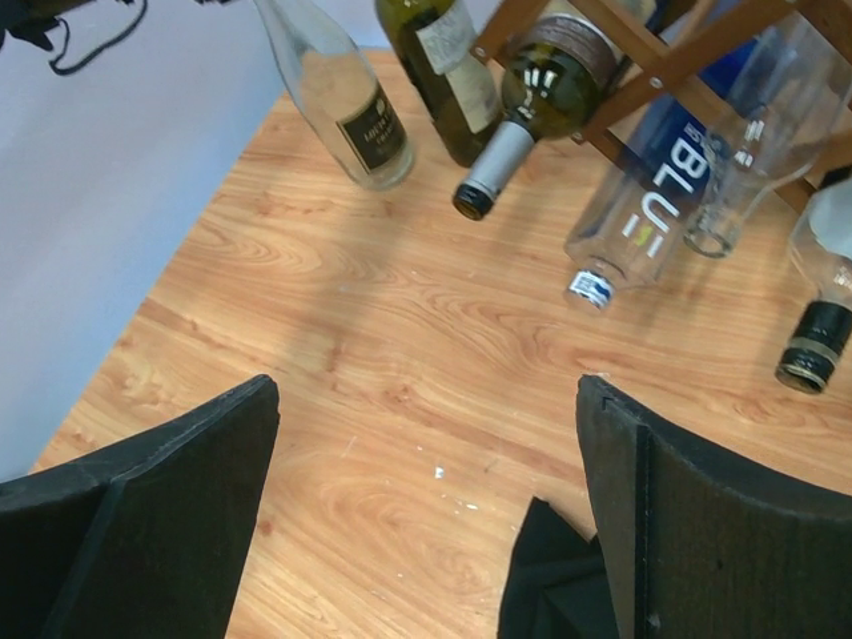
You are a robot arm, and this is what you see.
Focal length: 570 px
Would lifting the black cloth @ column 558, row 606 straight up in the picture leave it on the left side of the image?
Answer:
no
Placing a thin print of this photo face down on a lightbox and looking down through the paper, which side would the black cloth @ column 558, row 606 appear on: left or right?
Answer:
left
